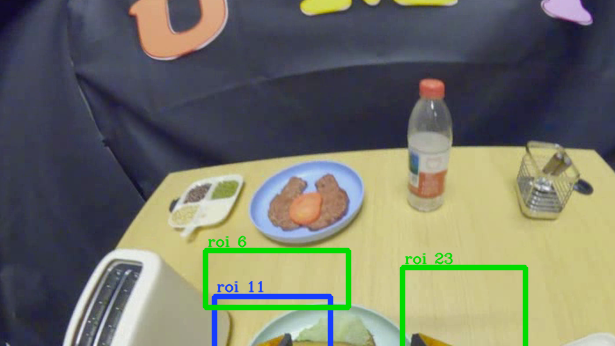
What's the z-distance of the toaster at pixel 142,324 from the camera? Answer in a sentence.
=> Looking through the camera, the toaster at pixel 142,324 is about 18.4 cm away.
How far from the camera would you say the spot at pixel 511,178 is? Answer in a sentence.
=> The camera sees the spot at pixel 511,178 at a depth of 44.7 cm.
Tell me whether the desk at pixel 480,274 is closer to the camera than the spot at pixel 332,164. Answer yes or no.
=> Yes
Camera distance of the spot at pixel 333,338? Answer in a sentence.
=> The z-distance from the camera to the spot at pixel 333,338 is 25.9 cm.
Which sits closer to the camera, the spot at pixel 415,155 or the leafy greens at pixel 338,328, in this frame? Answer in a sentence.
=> In this photo, of the spot at pixel 415,155 and the leafy greens at pixel 338,328, the one closer to the camera is the leafy greens at pixel 338,328.
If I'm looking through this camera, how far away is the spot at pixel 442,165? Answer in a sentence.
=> In this image, the depth of the spot at pixel 442,165 is roughly 36.7 cm.
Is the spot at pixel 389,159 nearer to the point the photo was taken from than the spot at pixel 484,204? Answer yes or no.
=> No
